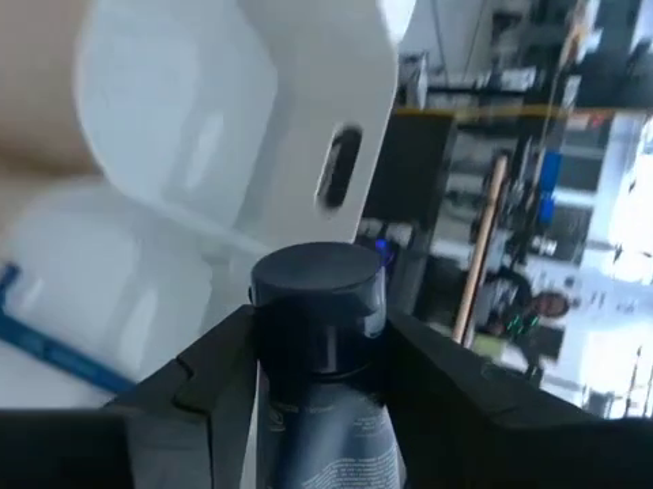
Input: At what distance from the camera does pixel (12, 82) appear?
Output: About 100 mm.
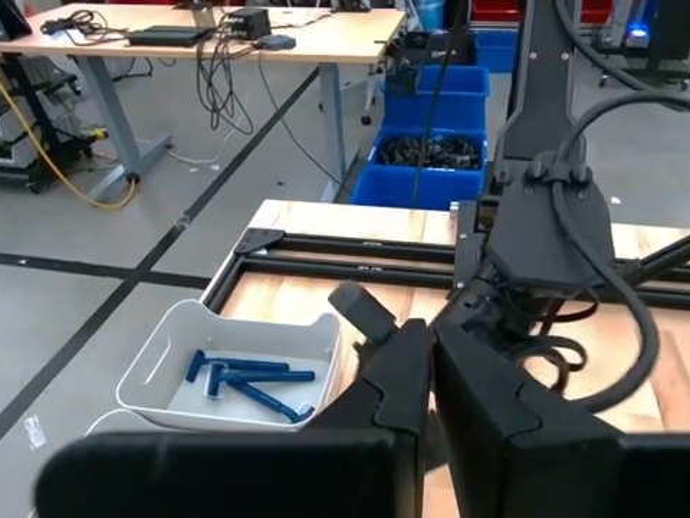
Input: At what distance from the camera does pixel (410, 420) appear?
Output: About 62 mm.
